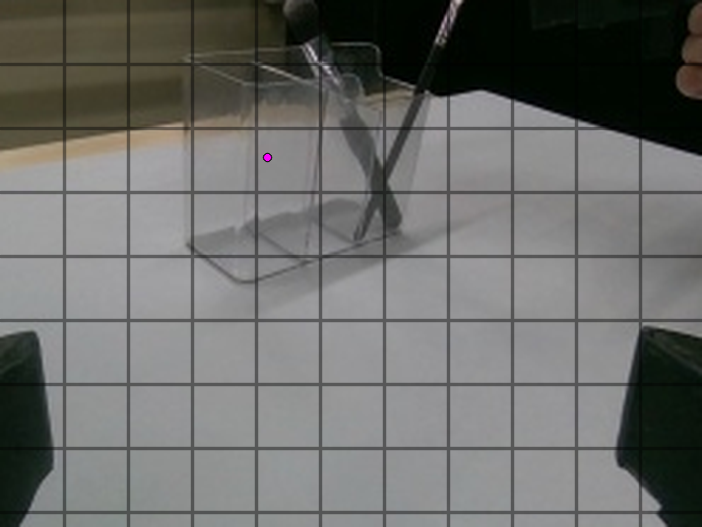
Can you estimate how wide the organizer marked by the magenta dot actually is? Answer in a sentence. Side to side, the width of the organizer marked by the magenta dot is about 13.0 centimetres.
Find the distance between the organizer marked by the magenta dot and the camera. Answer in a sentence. Along the camera's viewing axis, the organizer marked by the magenta dot is 28.1 centimetres out.
